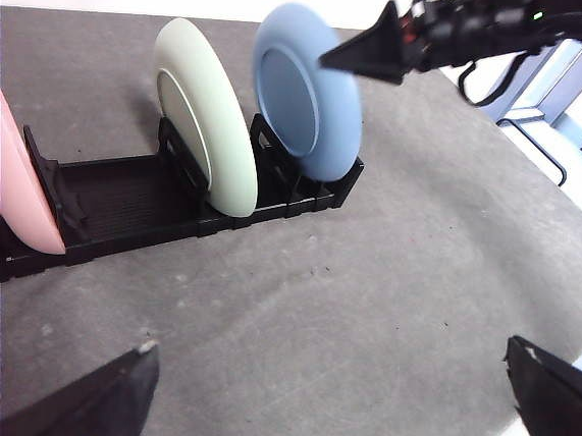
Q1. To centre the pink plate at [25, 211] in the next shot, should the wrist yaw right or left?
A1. left

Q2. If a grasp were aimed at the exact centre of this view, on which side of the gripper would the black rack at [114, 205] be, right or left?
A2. left

